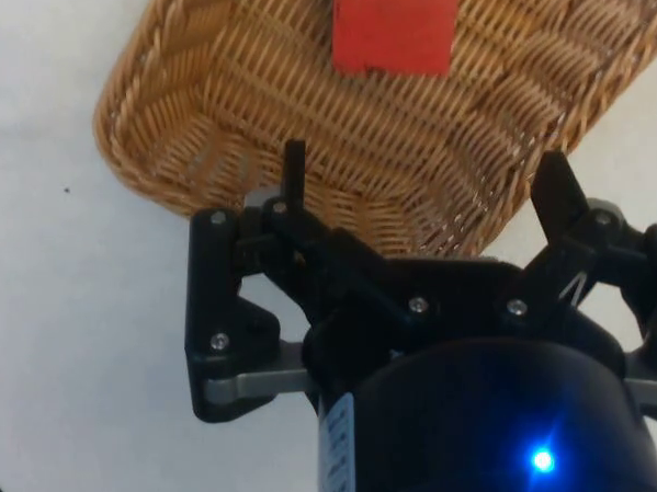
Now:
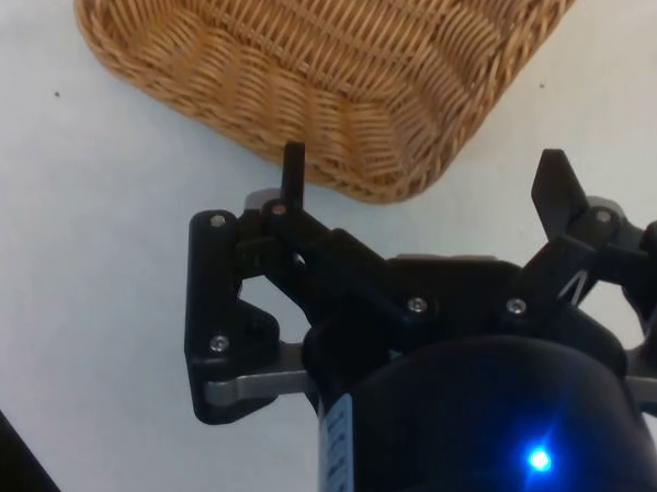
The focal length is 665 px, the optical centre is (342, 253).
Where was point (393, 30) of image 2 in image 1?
[408, 135]
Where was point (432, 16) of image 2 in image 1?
[448, 124]
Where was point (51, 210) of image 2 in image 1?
[57, 301]
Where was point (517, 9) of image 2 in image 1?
[537, 127]
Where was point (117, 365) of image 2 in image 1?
[122, 447]
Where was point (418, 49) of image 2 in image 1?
[433, 153]
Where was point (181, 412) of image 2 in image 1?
[186, 491]
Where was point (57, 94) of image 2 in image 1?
[67, 190]
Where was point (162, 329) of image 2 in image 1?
[169, 412]
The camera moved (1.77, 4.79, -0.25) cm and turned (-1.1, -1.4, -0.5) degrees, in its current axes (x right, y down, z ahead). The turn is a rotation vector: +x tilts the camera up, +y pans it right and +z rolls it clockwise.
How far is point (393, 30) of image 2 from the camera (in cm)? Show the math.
Same point in image 1: (408, 135)
Lens distortion: small
Corrected for the turn = (408, 135) rotated by (1.1, 1.4, 0.5) degrees = (426, 122)
Disparity in y = 122 − 30 = 92 px
Pixels from centre = 122 − 253 = -131 px
Depth = (focal length × move down − pixels from centre × move ahead) ÷ disparity = (665 × 4.79 − (-131) × (-0.25)) ÷ 92 = (3185.35 − 32.75) ÷ 92 = 3152.6 ÷ 92 = 34.3 cm
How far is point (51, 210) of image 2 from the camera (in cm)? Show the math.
Same point in image 1: (57, 301)
Lens distortion: small
Corrected for the turn = (57, 301) rotated by (1.1, 1.4, 0.5) degrees = (76, 285)
Disparity in y = 285 − 210 = 75 px
Pixels from centre = 285 − 253 = 32 px
Depth = (focal length × move down − pixels from centre × move ahead) ÷ disparity = (665 × 4.79 − 32 × (-0.25)) ÷ 75 = (3185.35 − (-8)) ÷ 75 = 3193.35 ÷ 75 = 42.6 cm
